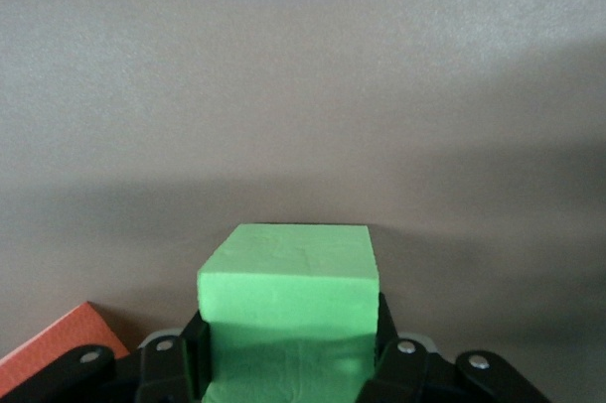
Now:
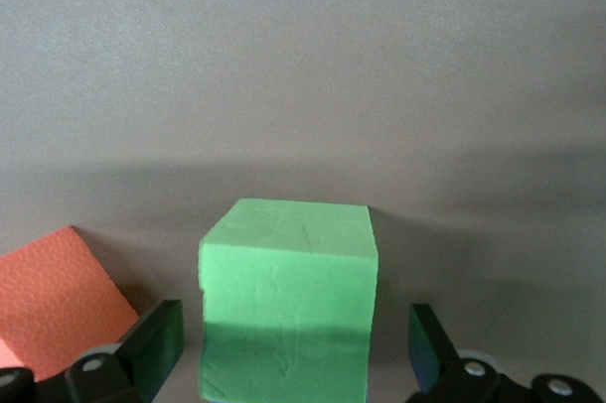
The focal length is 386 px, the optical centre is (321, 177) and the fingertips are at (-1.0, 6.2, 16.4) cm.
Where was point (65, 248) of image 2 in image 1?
[83, 326]
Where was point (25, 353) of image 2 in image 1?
out of view
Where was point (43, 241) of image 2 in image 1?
[63, 323]
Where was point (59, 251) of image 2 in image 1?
[78, 331]
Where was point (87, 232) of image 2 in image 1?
[103, 307]
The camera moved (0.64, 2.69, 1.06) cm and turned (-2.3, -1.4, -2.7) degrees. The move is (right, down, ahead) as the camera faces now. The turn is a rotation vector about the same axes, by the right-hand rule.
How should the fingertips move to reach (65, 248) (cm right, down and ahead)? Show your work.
Same point in image 1: (83, 326)
Lens distortion: small
Corrected for the turn = (83, 326) rotated by (2.3, 1.4, 2.7) degrees = (93, 296)
Parallax in y = 296 - 248 = 48 px
Pixels from centre = 296 - 177 = 119 px
Depth = (focal length · move down - pixels from centre · move ahead) / parallax = (386 · 2.69 - 119 · 1.06) / 48 = (1038.34 - 126.14) / 48 = 912.2 / 48 = 19.0 cm
Right of the camera = (x - centre x) · depth / focal length = (65 - 321) · 19.0 / 386 = -12.6 cm
Down from the camera = (y - centre y) · depth / focal length = (248 - 177) · 19.0 / 386 = 3.5 cm
Offset = (right, down, depth) - fingertips = (-12.6, 3.5, 19.0) - (-1.0, 6.2, 16.4) = (-11.6, -2.7, 2.6) cm
If I closed now, would that point be between the fingertips? no
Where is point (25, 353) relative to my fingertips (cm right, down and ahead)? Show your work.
Same point in image 1: out of view, so can't triangulate
Depth by eye ≈ 14.3 cm
Right of the camera ≈ -11.1 cm
Down from the camera ≈ 6.6 cm
Offset = (right, down, depth) - fingertips = (-11.1, 6.6, 14.3) - (-1.0, 6.2, 16.4) = (-10.1, 0.4, -2.1) cm
If I closed now, would that point be between the fingertips? no
